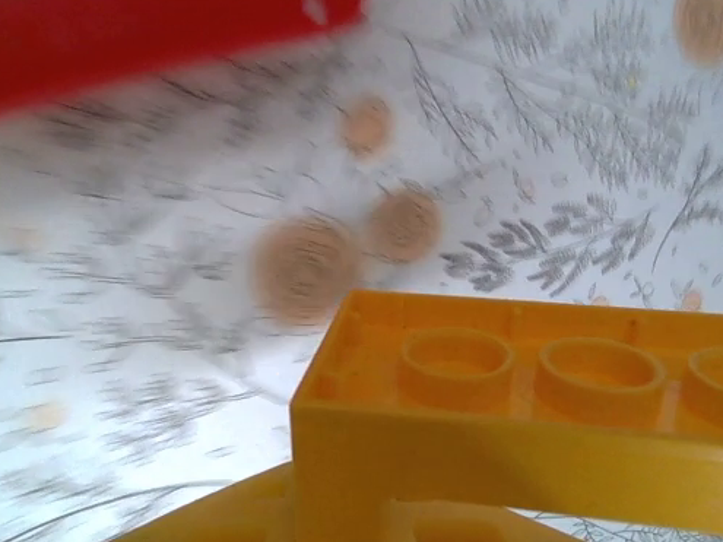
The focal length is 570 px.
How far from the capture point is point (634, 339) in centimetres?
7.3

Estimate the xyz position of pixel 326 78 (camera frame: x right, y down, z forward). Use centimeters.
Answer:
(-1.2, -6.6, 19.4)

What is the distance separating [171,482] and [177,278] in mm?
69

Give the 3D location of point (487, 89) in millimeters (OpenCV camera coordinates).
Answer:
(48, -69, 221)

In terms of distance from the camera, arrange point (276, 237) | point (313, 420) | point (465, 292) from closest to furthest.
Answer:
point (313, 420), point (276, 237), point (465, 292)

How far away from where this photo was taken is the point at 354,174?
202 mm

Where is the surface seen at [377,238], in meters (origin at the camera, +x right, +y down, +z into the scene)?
(0.006, -0.012, 0.208)

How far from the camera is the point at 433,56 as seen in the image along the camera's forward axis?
0.210 metres

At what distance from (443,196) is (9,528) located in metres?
0.183

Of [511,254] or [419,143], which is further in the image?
[511,254]

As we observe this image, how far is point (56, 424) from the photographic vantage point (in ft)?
0.557

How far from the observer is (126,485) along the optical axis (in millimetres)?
180

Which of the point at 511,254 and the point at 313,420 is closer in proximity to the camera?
the point at 313,420

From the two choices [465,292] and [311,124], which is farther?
[465,292]

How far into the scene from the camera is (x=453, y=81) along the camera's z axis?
214mm

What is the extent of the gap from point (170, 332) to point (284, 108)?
0.271ft

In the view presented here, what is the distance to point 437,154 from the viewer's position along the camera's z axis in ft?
0.704

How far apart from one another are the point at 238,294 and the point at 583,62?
0.168 meters

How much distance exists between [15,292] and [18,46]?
0.074m

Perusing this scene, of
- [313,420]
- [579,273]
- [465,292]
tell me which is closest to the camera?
[313,420]

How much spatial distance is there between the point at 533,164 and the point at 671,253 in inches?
3.52

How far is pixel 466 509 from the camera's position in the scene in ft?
0.237

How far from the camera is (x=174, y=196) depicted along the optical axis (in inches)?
7.01
